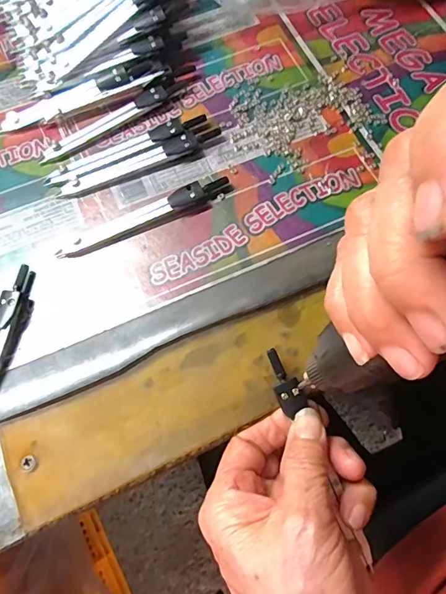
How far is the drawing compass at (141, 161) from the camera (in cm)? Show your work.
Edge pixels: (59, 191), (220, 135)
Actual size ≈ 11.4 cm
Apparent size = √((220 − 59)² + (191 − 135)²) = 170 px
Focal length ≈ 430 px
Depth = focal length × actual size / apparent size = 430 × 11.4 / 170 = 28.8 cm
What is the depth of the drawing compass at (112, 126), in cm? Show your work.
Edge pixels: (44, 164), (183, 81)
Actual size ≈ 11.3 cm
Apparent size = √((183 − 44)² + (164 − 81)²) = 162 px
Depth = focal length × actual size / apparent size = 430 × 11.3 / 162 = 30.0 cm
